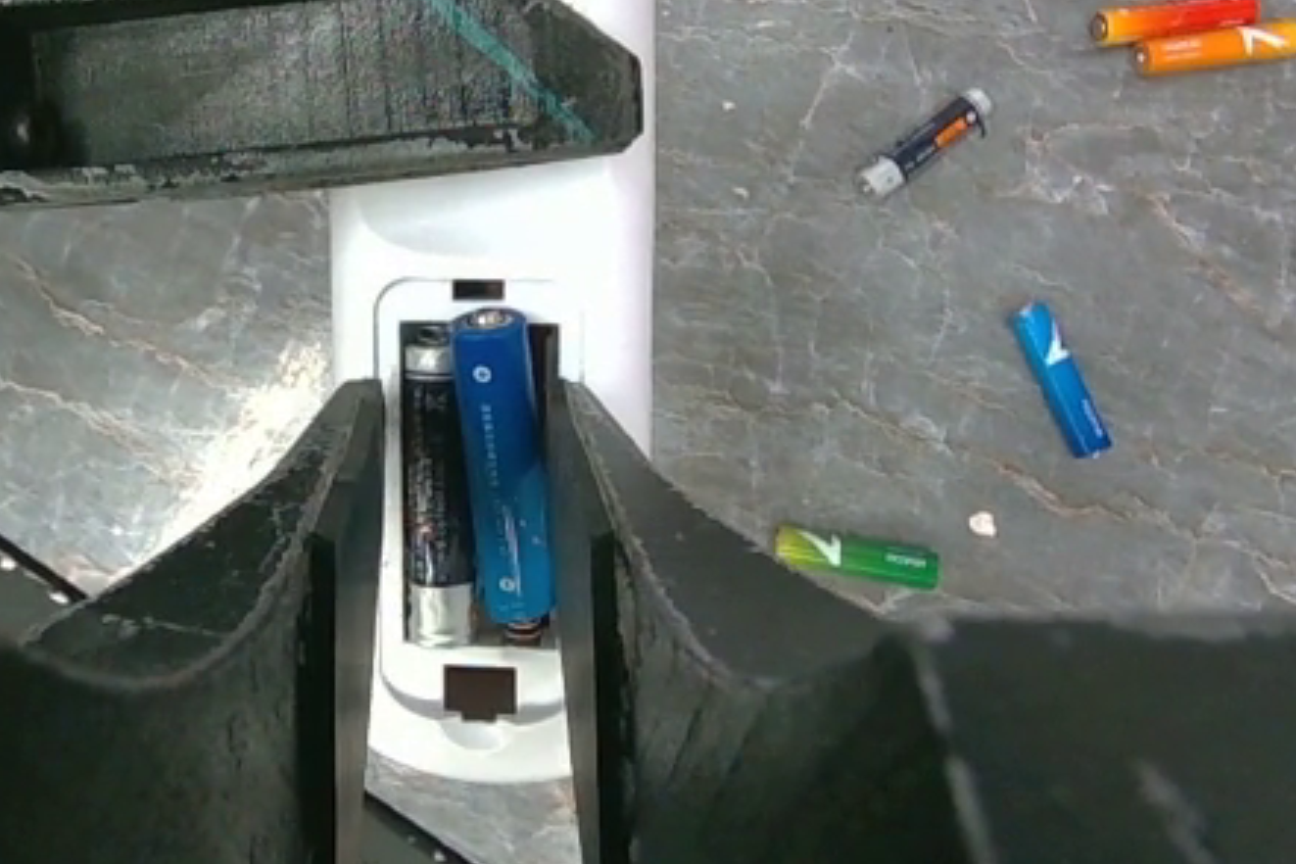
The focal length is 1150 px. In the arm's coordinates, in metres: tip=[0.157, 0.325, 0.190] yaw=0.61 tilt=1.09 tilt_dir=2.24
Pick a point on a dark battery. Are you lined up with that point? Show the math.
Dark battery: pixel (436, 506)
Going straight down, the gripper lands at: (462, 412)
Error right in the picture: about -0.004 m
Error up in the picture: about -0.012 m
Picture right, in the arm's axes = (cos(yaw), sin(yaw)) = (cos(0.61), sin(0.61)) = (0.820, 0.573)
Picture up, in the arm's axes = (-sin(yaw), cos(yaw)) = (-0.573, 0.820)
Move = error right * picture right + error up * picture up = -0.004 * (0.820, 0.573) + (-0.012) * (-0.573, 0.820) = (0.004, -0.012) m
Goal = tip + move = (0.157, 0.325) + (0.004, -0.012) = (0.161, 0.313) m
Distance to move = sqrt(0.004^2 + (-0.012)^2) = 0.013 m
Lined up (within 0.02 m)? 0.013 < 0.02, so yes
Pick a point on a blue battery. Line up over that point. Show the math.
Blue battery: pixel (1035, 327)
Going straight down, the gripper lands at: (462, 412)
Error right in the picture: about 0.138 m
Error up in the picture: about 0.035 m
Picture right, in the arm's axes = (cos(yaw), sin(yaw)) = (cos(0.61), sin(0.61)) = (0.820, 0.573)
Picture up, in the arm's axes = (-sin(yaw), cos(yaw)) = (-0.573, 0.820)
Move = error right * picture right + error up * picture up = 0.138 * (0.820, 0.573) + 0.035 * (-0.573, 0.820) = (0.093, 0.108) m
Goal = tip + move = (0.157, 0.325) + (0.093, 0.108) = (0.250, 0.433) m
Distance to move = sqrt(0.093^2 + 0.108^2) = 0.143 m
Lined up to begin with (within 0.02 m)? 0.143 >= 0.02, so no
